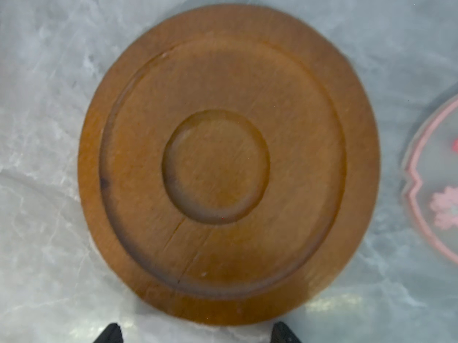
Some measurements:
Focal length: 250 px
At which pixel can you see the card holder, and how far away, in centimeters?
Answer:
The camera can't see the card holder from here.
How much is the width of the brown wooden coaster seen at (228, 165)? Reply in plain English.
Answer:
Something like 11.2 cm.
